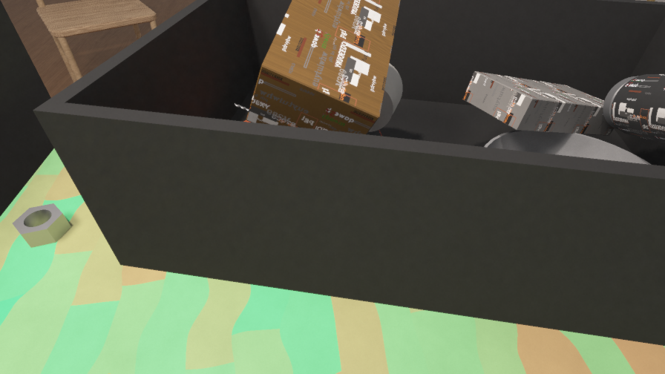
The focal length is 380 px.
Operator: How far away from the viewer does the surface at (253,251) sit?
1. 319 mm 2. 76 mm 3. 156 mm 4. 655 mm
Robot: 1
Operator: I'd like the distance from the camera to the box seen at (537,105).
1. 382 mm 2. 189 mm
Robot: 1
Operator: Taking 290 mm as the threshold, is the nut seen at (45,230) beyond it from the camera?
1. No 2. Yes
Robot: 2
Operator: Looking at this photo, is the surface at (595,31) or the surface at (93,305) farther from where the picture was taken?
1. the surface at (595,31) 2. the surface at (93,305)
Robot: 1
